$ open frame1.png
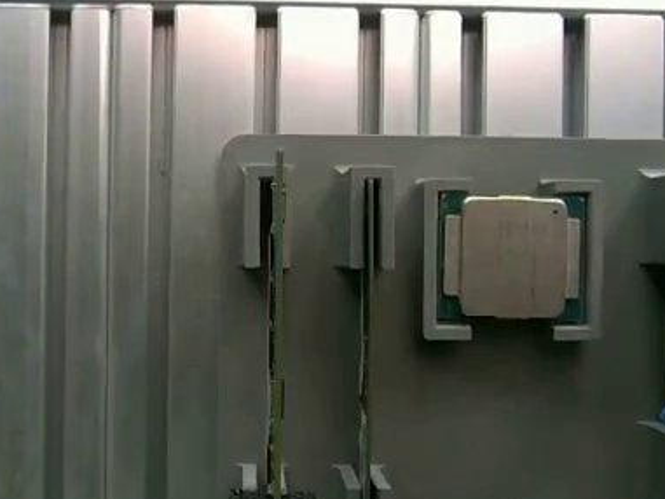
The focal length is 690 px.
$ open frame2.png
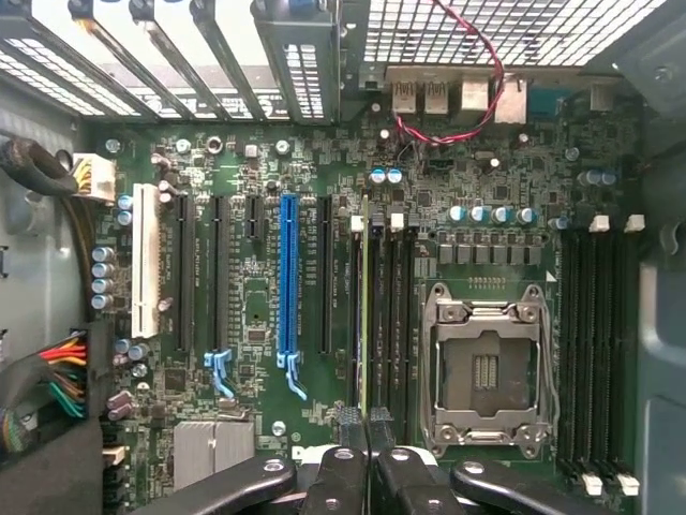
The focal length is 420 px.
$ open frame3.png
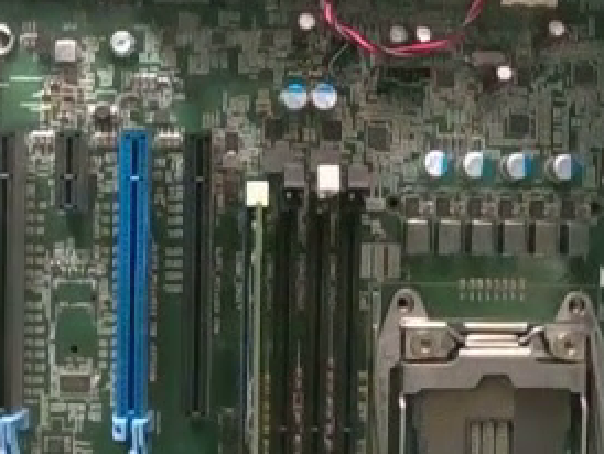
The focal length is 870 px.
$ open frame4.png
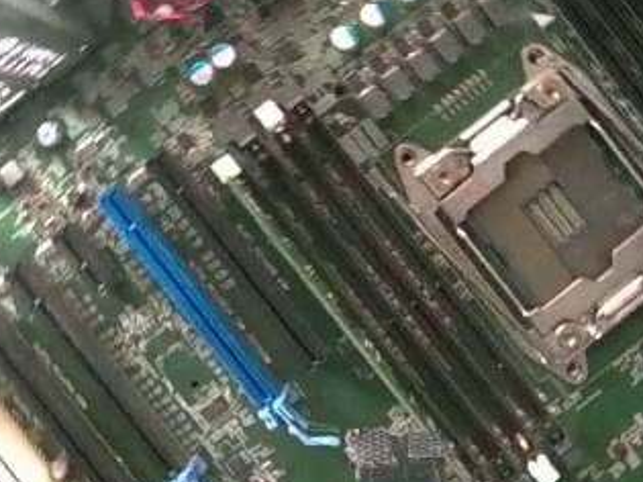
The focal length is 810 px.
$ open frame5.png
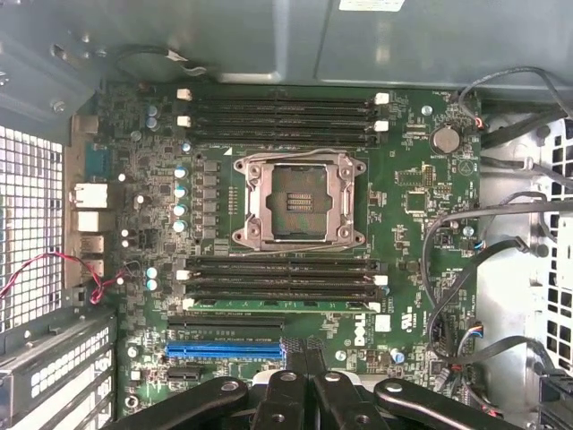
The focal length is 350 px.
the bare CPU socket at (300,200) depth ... 11 inches
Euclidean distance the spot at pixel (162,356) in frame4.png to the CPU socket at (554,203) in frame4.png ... 6 inches
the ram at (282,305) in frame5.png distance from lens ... 10 inches
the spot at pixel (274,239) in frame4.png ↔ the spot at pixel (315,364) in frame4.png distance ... 2 inches
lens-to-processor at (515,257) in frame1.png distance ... 10 inches
